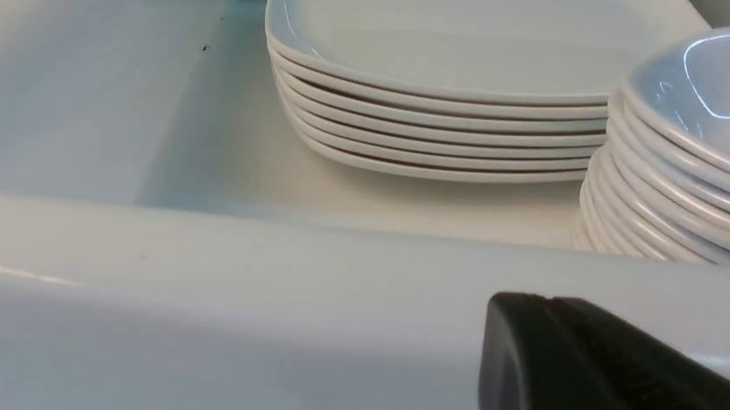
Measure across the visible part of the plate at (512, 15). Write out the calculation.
Physical size ≈ 24.5 cm
Edges: (267, 3), (703, 20)
Size in the image = √((703 − 267)² + (20 − 3)²) = 436 px
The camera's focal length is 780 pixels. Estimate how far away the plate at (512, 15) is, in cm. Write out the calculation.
Depth = focal length × physical size ÷ size in the image = 780 × 24.5 ÷ 436 = 43.8 cm
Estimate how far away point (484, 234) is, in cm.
38.5
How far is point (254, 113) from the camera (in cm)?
48.5
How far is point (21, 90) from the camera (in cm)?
28.6
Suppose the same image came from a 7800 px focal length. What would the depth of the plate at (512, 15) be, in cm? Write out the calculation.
Depth = focal length × physical size ÷ size in the image = 7800 × 24.5 ÷ 436 = 438.3 cm
